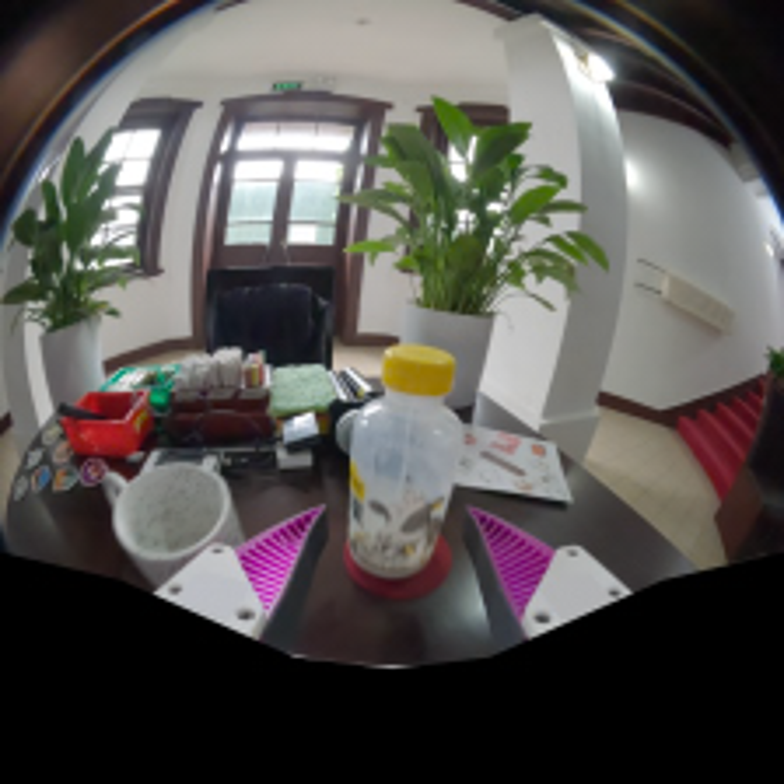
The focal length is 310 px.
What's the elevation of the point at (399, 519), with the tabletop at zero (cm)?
About 7.9cm

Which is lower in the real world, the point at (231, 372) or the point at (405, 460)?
The point at (231, 372)

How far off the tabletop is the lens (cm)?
About 21.4cm

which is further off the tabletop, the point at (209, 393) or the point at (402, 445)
The point at (402, 445)

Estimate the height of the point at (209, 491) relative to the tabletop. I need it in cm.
About 6.5cm

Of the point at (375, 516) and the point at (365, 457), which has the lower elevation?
The point at (375, 516)

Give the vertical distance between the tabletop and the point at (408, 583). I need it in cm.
About 0.0cm

